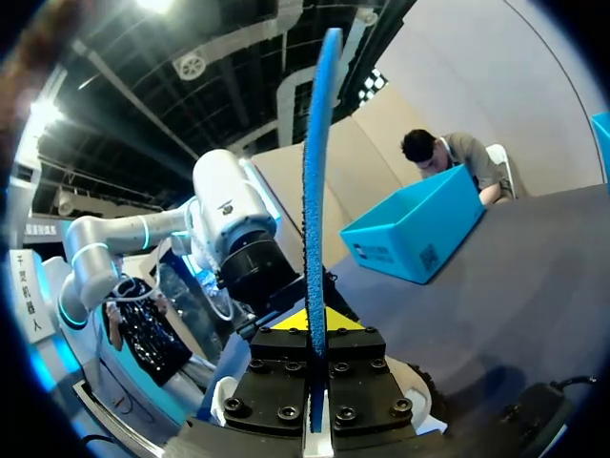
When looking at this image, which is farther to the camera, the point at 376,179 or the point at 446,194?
the point at 376,179

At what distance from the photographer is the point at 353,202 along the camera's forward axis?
92.50 inches

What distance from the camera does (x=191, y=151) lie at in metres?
4.357

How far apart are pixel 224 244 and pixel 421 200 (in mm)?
639

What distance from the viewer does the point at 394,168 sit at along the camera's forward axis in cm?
234.3

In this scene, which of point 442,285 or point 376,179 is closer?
point 442,285

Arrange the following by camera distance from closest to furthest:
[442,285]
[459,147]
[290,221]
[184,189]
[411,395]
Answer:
1. [411,395]
2. [442,285]
3. [459,147]
4. [290,221]
5. [184,189]

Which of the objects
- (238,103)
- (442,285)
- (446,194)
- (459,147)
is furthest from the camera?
(238,103)

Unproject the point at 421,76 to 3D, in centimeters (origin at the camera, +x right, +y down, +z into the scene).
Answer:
(81.3, -124.6, 106.0)

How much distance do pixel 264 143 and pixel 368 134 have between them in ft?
12.801

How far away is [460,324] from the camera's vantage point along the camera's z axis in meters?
0.208

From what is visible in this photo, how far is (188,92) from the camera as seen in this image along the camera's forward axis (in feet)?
9.016

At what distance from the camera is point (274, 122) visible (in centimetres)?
489.3

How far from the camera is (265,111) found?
4.599m

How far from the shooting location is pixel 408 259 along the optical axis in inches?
14.30

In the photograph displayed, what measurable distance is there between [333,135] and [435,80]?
1495 millimetres

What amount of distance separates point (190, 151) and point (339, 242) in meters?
4.956

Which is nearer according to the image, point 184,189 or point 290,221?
point 290,221

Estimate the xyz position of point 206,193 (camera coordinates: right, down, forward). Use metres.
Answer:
(-0.165, -0.061, 0.258)

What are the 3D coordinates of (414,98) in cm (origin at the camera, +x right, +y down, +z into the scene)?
(80.1, -114.1, 126.4)

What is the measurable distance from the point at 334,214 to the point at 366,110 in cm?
139.8

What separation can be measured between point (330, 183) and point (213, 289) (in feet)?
5.971

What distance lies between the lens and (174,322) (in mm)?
1894
